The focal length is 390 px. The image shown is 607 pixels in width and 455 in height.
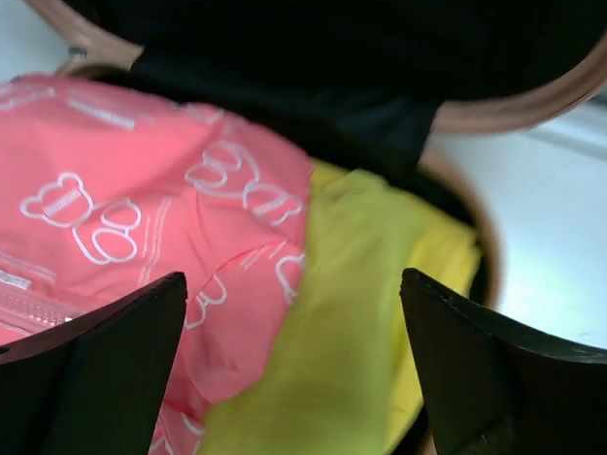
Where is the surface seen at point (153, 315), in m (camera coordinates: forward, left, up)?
(0.117, 0.046, -0.027)

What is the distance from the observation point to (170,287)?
0.131 meters

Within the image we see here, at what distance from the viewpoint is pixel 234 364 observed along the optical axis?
0.172m

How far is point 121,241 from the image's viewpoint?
0.197m

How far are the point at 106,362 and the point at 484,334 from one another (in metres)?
0.087

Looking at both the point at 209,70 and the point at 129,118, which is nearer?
the point at 129,118

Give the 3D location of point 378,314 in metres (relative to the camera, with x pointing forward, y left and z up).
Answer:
(0.209, -0.041, -0.048)

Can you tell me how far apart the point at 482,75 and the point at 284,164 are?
0.130 metres

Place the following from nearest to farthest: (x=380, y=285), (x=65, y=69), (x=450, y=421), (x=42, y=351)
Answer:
1. (x=42, y=351)
2. (x=450, y=421)
3. (x=380, y=285)
4. (x=65, y=69)

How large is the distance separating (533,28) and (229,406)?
0.246m

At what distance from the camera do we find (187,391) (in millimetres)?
175

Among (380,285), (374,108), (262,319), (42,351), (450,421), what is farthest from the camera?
(374,108)

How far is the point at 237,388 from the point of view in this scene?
0.571 feet

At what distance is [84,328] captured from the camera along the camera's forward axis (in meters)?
0.090

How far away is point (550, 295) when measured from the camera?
0.325 m

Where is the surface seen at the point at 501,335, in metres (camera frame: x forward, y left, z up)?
(0.081, -0.042, -0.023)

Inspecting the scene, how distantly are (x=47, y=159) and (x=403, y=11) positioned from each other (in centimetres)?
21.1

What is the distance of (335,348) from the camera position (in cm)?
20.6

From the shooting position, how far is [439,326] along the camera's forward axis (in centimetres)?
10.6

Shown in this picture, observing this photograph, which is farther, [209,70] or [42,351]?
[209,70]

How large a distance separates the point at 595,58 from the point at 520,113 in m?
0.048

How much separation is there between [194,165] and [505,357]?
18.2cm

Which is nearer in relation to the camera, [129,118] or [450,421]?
[450,421]
